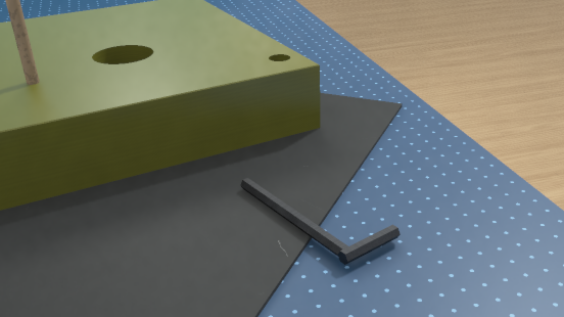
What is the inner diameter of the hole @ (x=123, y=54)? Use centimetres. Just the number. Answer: 3.4
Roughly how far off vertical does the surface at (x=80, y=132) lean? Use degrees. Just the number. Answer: 0
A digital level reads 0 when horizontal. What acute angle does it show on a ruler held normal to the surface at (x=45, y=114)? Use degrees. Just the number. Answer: 90
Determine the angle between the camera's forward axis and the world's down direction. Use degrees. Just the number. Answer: 62
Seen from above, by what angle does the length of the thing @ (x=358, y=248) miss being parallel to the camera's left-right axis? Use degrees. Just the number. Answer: 54
